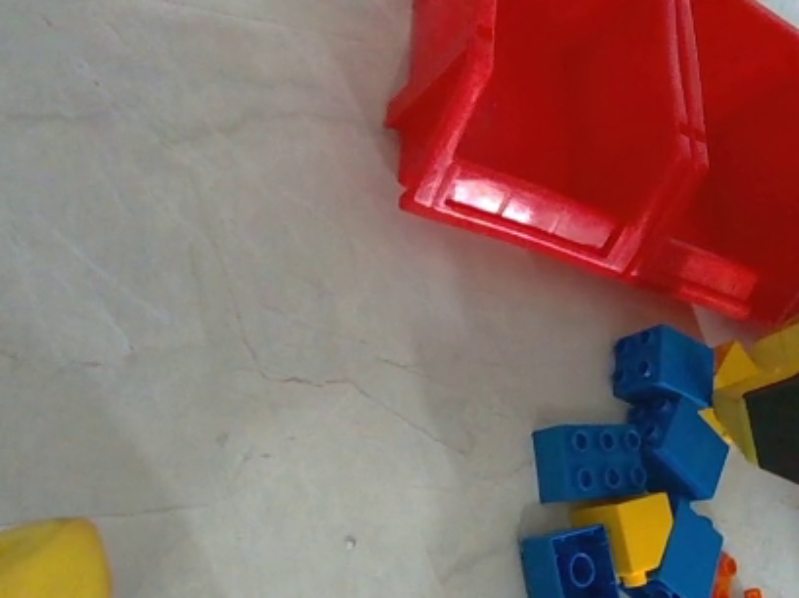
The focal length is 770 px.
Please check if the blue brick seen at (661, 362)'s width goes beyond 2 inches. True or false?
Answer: false
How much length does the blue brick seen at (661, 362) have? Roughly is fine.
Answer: ~2 inches
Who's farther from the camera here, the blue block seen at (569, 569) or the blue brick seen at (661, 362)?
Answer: the blue brick
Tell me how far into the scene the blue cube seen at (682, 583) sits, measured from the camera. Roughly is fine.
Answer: ~13 inches
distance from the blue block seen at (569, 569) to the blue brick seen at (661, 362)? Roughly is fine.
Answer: ~4 inches
